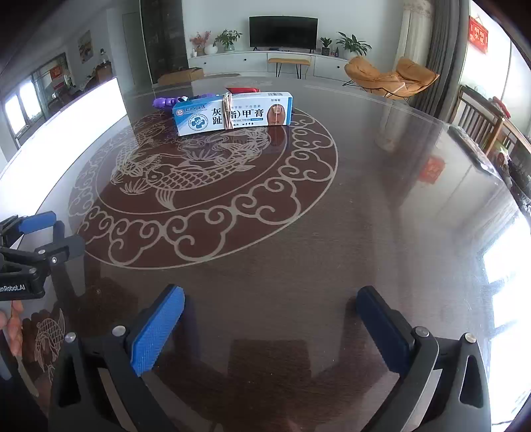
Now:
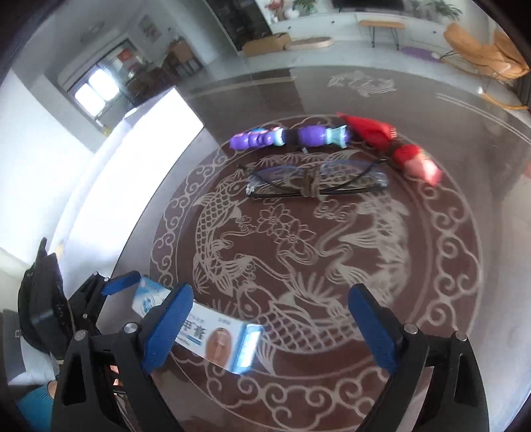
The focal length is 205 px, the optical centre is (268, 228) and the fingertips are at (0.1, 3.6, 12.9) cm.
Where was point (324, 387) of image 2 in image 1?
[221, 205]
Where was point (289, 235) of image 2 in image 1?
[187, 139]
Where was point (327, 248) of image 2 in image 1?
[212, 139]
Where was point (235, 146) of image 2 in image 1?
[155, 105]
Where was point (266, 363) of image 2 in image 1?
[167, 203]
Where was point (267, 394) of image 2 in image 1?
[168, 229]
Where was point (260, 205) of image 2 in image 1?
[167, 133]
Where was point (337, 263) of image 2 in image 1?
[218, 143]
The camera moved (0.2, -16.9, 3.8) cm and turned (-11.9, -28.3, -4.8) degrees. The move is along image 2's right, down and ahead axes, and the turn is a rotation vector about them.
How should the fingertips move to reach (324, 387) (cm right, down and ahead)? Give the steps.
Match in image 1: (221, 205)
Lens distortion: too large to triangulate
Estimated depth ≈ 11.3 cm
Right of the camera ≈ 4.1 cm
Down from the camera ≈ 11.7 cm
From the fingertips = (right, down, depth) - fingertips = (4.1, 11.7, 11.3) - (0.1, 3.6, 12.9) = (4.0, 8.1, -1.6) cm
Would the fingertips close on that exact spot? no
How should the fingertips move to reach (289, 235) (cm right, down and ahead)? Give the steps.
Match in image 1: (187, 139)
Lens distortion: too large to triangulate
Estimated depth ≈ 18.0 cm
Right of the camera = (x - centre x) * depth / focal length = (289 - 268) * 18.0 / 205 = 1.8 cm
Down from the camera = (y - centre y) * depth / focal length = (235 - 228) * 18.0 / 205 = 0.6 cm
From the fingertips = (right, down, depth) - fingertips = (1.8, 0.6, 18.0) - (0.1, 3.6, 12.9) = (1.7, -3.0, 5.1) cm
Would the fingertips close on that exact spot? no
